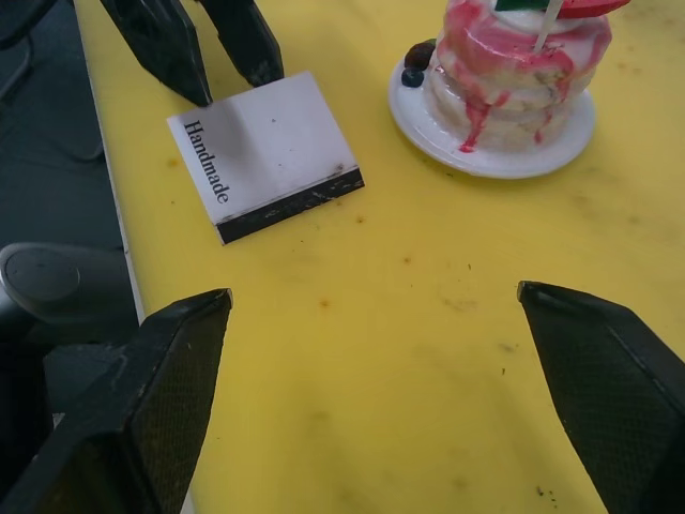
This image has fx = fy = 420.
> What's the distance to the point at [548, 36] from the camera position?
185mm
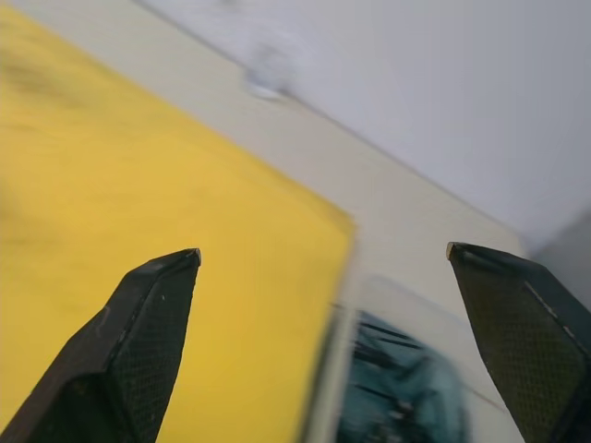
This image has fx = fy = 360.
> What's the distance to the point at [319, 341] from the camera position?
281mm
